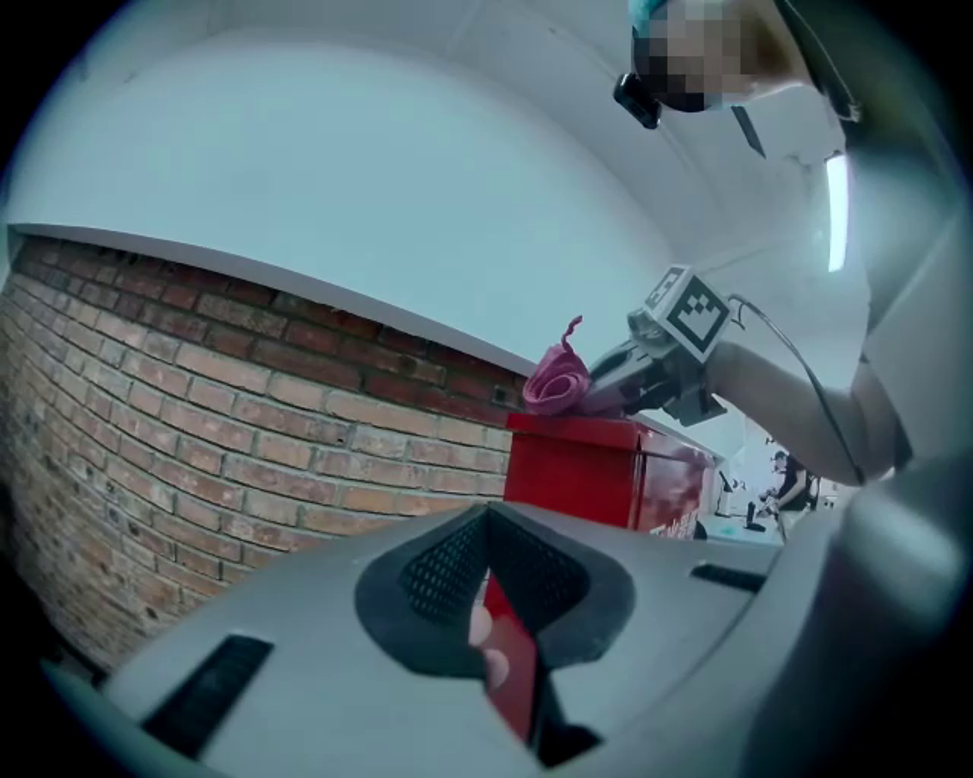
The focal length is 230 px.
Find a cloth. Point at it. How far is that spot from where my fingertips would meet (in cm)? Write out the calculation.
Where the fingertips would meet: pixel (503, 494), depth: about 11.0 cm
Cloth: pixel (554, 380), depth: about 23.0 cm
Forward = object depth - fingertip depth = 23.0 - 11.0 = 12.0 cm
Right of the fingertips: about 6.0 cm
Down from the fingertips: about -6.3 cm
Total distance = sqrt(forward^2 + right^2 + down^2) = sqrt(12.0^2 + 6.0^2 + (-6.3)^2) = 14.8 cm
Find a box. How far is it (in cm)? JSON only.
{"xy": [601, 473], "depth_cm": 19.7}
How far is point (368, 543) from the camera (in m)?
0.07
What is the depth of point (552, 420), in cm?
25.2
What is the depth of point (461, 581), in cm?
8.1
